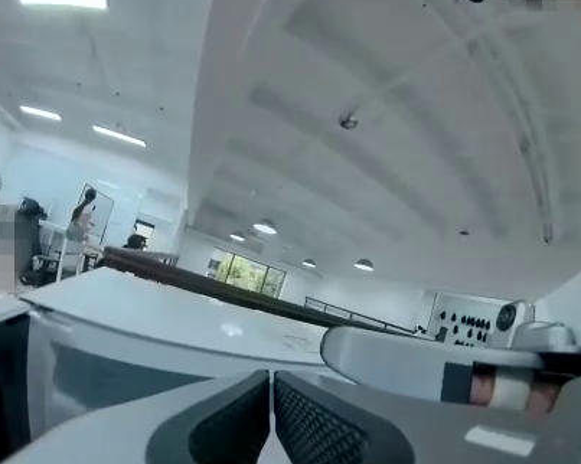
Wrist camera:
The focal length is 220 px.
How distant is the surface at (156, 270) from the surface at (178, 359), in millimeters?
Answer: 806 millimeters.
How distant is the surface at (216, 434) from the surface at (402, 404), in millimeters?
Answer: 68 millimeters.
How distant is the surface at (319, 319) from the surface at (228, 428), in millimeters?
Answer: 1094 millimeters.
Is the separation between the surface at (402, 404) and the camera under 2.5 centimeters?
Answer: No.
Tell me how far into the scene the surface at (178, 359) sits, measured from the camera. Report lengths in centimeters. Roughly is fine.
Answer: 15 centimeters.
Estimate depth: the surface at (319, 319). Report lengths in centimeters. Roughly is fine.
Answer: 107 centimeters.
